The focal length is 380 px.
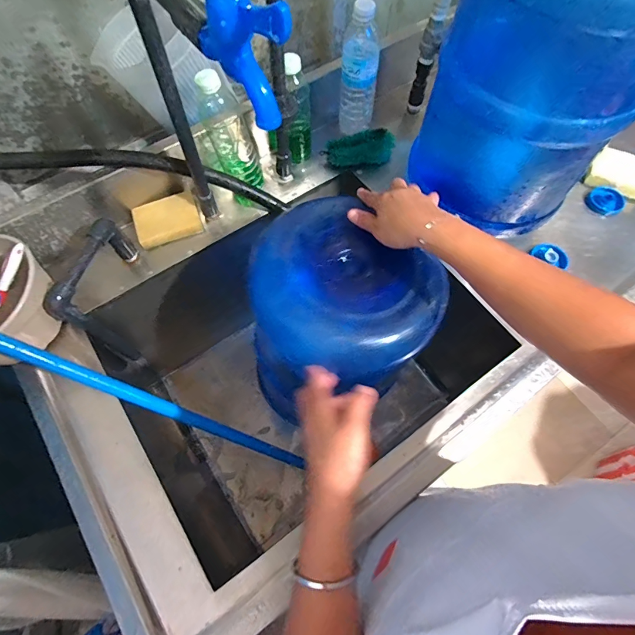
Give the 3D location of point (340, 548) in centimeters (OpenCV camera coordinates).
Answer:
(1.9, 19.1, 31.5)

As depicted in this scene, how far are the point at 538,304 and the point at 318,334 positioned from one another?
0.222 meters

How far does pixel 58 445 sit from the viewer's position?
0.488 m

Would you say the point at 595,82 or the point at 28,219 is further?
the point at 28,219

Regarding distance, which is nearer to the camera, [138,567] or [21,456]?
[138,567]

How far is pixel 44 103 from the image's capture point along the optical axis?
0.575 m

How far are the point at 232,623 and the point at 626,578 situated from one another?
39.2 centimetres

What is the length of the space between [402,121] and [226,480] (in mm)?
831

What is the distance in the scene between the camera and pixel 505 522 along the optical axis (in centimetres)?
29.6

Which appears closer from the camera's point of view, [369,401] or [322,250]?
[369,401]

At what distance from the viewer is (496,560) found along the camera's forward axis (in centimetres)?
26.2

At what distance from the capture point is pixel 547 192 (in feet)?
1.719

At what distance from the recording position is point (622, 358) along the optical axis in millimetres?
322

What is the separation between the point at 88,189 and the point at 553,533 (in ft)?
2.183

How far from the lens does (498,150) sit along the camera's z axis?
485 mm

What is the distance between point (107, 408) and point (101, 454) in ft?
0.257

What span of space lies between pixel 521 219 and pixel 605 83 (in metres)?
0.211

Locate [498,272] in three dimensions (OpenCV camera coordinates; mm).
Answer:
(177, -45, 374)

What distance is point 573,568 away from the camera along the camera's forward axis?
0.753ft

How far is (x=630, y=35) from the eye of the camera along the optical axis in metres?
0.342

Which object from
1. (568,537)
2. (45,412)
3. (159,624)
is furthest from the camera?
(45,412)

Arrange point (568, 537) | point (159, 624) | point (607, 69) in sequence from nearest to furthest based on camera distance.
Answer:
point (568, 537) → point (607, 69) → point (159, 624)

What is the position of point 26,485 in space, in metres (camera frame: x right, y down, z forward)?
(-0.494, 0.284, 0.647)
